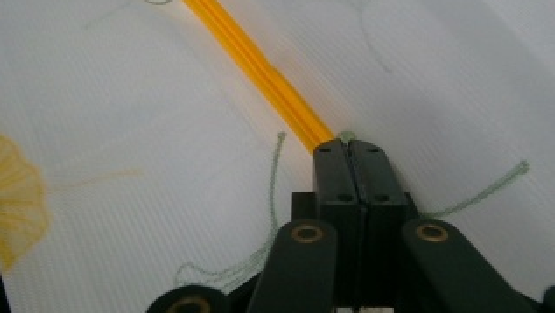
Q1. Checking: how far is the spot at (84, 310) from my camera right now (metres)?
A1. 0.094 metres.

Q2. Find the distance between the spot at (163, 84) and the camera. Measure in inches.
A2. 5.7 inches.

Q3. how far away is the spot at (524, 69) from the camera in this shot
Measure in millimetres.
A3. 120 millimetres.

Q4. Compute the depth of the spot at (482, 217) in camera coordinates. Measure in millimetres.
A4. 112 millimetres.

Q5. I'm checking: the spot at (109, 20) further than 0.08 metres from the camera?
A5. Yes.

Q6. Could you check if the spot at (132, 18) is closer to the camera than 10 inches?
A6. Yes.

